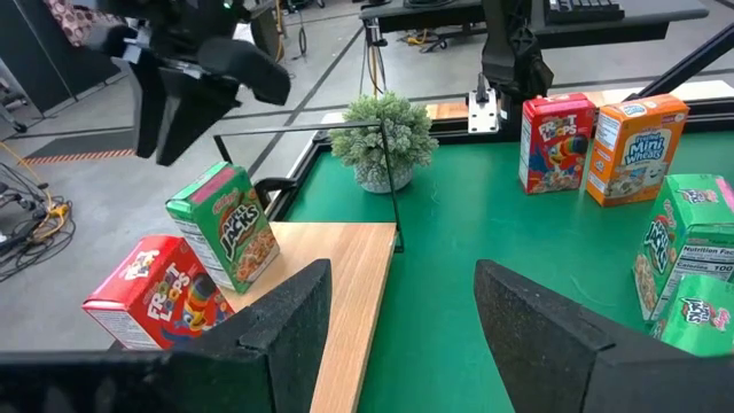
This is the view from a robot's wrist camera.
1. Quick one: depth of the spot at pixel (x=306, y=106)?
It's 321.1 centimetres away.
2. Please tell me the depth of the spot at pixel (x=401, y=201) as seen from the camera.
Approximately 55.5 centimetres.
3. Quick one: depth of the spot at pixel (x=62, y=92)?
433.3 centimetres.
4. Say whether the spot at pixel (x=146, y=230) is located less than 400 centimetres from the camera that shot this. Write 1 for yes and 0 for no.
1
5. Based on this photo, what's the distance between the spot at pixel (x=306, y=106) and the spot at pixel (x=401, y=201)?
Somewhere around 286.3 centimetres.
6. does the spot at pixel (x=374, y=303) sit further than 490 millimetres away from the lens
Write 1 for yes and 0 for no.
0
